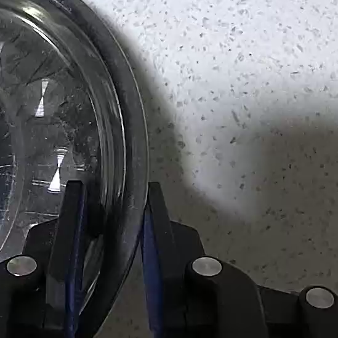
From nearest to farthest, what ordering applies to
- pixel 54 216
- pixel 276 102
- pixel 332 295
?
pixel 332 295, pixel 54 216, pixel 276 102

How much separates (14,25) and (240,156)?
0.358 feet

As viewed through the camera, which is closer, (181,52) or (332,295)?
(332,295)

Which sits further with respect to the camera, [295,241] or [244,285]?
[295,241]

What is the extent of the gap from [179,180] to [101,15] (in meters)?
0.080

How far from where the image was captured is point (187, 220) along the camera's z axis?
0.140 meters

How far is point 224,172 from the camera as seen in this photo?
0.473 feet

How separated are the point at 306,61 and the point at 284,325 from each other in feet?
0.385

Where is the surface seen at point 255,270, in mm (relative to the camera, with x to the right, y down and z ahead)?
(33, 39, 138)

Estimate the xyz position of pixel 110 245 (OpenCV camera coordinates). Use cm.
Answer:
(-1.7, 2.3, 11.2)

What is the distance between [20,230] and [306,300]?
0.095 metres

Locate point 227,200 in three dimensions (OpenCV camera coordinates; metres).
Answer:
(0.022, 0.012, 0.142)

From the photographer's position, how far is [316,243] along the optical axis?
140 mm

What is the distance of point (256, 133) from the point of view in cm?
14.7

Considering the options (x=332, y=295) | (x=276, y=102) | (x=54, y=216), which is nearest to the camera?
(x=332, y=295)

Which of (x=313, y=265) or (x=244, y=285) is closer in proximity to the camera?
(x=244, y=285)

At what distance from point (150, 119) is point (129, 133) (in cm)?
2.7

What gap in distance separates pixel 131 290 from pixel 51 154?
0.191 ft

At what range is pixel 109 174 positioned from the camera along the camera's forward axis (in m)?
0.122

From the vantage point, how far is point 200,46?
0.502ft

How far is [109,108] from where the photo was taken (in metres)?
0.127

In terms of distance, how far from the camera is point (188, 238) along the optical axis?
95 mm

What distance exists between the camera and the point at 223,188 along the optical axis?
14.3cm
